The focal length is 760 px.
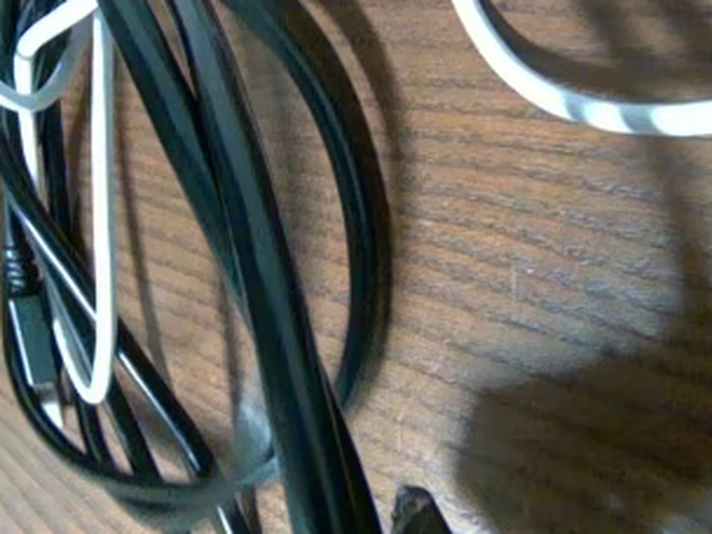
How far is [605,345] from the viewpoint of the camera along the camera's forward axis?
0.09 m

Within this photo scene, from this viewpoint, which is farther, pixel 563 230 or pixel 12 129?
pixel 12 129

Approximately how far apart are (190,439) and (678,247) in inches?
3.82

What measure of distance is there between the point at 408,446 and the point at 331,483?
43 mm

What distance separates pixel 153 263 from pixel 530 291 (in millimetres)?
86

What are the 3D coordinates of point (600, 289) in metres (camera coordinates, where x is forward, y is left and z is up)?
(0.092, -0.030, -0.003)

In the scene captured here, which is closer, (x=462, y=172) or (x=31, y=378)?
(x=462, y=172)

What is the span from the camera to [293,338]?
0.08 metres

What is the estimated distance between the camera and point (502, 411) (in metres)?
0.10

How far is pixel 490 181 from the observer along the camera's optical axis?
0.10 meters

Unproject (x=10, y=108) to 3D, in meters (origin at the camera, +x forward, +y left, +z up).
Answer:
(0.144, 0.065, 0.030)

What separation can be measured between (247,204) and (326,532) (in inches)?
1.36

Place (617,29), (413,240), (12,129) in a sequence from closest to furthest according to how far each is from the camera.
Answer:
(617,29)
(413,240)
(12,129)

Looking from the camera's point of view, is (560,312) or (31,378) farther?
(31,378)

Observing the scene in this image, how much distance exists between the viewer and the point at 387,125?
11.3 cm

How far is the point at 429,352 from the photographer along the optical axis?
0.11 metres

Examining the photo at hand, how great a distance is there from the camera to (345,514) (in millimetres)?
71

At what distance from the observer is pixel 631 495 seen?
0.09 meters

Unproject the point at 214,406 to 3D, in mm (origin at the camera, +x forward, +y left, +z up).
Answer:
(144, 27, -27)

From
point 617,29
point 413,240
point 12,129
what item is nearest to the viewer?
point 617,29

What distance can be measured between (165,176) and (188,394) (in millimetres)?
43

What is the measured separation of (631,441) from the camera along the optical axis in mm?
90
